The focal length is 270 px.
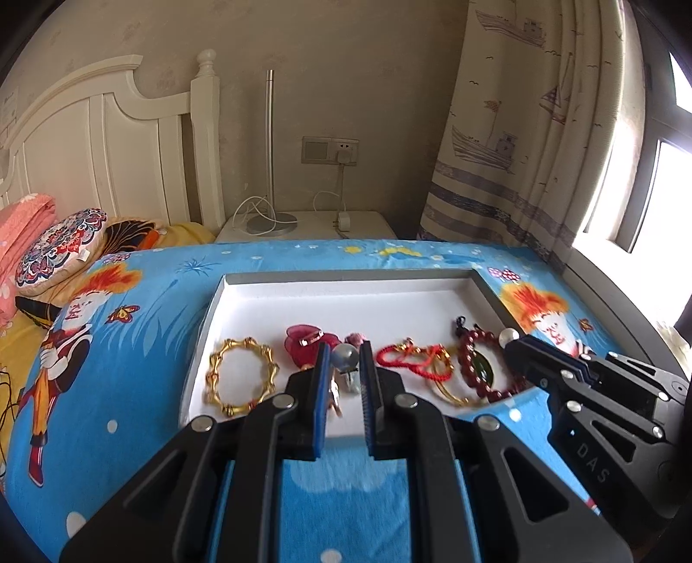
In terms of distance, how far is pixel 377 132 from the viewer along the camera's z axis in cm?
75.1

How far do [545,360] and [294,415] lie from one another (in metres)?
0.146

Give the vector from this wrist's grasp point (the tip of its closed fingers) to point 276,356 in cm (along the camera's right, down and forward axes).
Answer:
(-5.9, 2.7, 8.9)

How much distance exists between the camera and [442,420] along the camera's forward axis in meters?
0.066

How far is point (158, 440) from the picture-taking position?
0.140 m

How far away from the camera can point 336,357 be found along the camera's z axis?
12.2 centimetres

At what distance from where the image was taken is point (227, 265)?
31.3 centimetres

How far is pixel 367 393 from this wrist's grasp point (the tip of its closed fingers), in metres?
0.045

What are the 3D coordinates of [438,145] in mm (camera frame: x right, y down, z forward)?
(325, -485, 792)

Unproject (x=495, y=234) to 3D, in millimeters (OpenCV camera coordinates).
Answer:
(388, -130, 599)

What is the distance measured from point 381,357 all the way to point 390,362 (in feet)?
0.034

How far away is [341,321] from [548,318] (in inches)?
11.21

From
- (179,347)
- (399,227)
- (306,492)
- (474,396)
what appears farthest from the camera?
(399,227)

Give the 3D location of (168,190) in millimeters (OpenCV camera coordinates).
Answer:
(-582, -314, 701)

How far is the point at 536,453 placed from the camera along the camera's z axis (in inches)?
5.77

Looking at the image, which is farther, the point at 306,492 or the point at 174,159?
the point at 174,159

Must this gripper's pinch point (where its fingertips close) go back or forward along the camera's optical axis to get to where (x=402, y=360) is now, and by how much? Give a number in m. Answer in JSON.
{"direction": "forward", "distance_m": 0.094}

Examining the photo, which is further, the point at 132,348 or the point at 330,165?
the point at 330,165

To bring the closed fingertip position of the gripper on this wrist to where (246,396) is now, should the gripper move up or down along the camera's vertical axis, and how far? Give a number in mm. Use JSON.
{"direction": "down", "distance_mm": 51}

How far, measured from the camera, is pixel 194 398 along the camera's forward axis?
156mm

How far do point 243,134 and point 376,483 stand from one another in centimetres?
87.6

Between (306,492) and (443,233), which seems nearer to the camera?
(306,492)

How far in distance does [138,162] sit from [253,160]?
1.357ft

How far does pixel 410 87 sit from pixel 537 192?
1.750ft

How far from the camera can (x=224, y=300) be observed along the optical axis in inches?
9.89

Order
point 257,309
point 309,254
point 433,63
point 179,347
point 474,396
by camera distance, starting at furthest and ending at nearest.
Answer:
point 433,63 → point 309,254 → point 257,309 → point 179,347 → point 474,396

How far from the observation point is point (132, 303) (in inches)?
9.58
